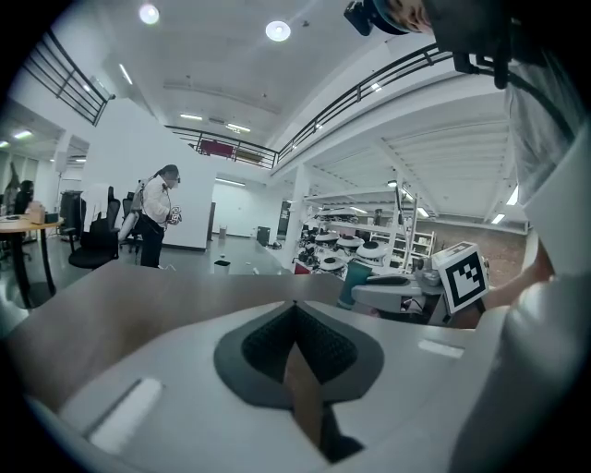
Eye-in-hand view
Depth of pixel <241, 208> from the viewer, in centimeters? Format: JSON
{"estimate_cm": 552.7}

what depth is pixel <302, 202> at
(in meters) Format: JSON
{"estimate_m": 2.837}

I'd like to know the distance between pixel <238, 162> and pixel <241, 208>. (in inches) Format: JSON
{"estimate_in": 72.7}

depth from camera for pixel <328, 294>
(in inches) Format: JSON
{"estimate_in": 23.0}

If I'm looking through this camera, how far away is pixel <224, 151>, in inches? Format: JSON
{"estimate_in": 164.0}

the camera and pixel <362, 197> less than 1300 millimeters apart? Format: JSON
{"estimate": false}

